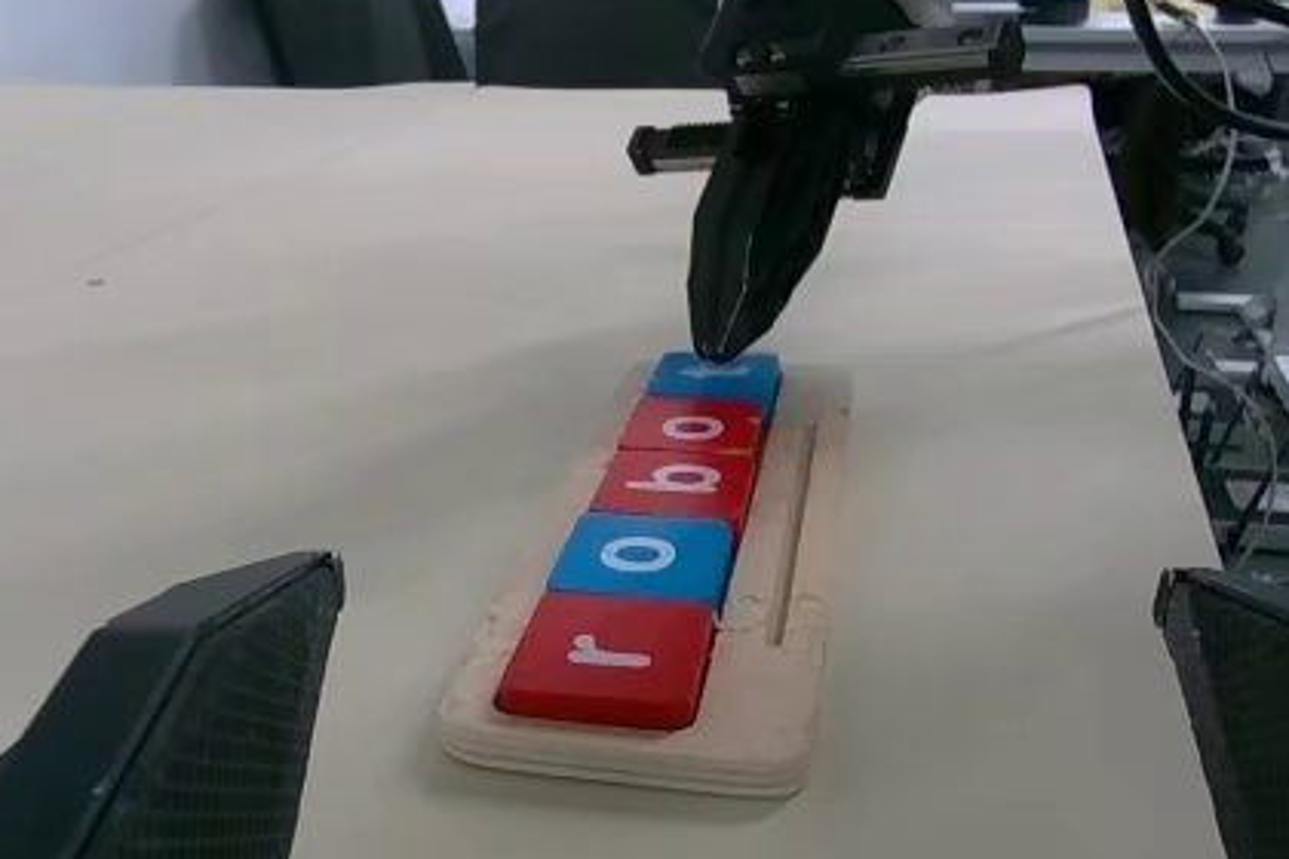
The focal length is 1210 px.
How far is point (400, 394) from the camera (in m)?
0.338
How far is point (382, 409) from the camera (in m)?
0.331
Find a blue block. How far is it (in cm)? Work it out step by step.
Position in the image: (639, 556)
Endpoints: (566, 549), (728, 564)
Size in the image = √((728 - 566)² + (564 - 549)²) = 163 px
Actual size ≈ 3.1 cm
Depth = focal length × actual size / size in the image = 1210 × 3.1 / 163 = 23.0 cm
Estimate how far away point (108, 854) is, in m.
0.060
